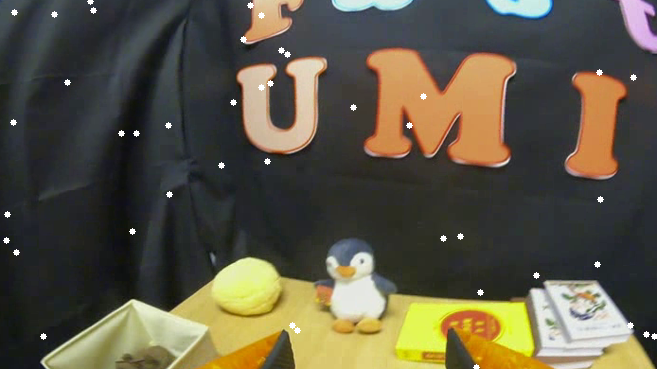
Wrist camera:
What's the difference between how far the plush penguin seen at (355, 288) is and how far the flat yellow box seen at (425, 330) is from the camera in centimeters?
Close to 9.0 cm.
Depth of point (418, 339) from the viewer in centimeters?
The camera is 51.0 cm from point (418, 339).
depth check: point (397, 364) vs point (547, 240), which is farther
Farther: point (547, 240)
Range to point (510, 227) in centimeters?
Maybe 69.7 cm.
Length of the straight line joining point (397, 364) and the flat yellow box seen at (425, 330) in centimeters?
Looks like 10.0 cm.
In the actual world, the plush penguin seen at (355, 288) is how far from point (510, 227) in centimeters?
Estimated: 44.1 cm.
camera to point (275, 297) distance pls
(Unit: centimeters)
70.3 cm, roughly.
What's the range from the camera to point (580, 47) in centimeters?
52.3 cm or so.
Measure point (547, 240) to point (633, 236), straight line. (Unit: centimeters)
Looks like 28.2 cm.
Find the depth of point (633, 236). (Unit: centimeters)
52.0 cm from the camera.
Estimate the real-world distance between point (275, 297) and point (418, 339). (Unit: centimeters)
Roughly 36.0 cm.
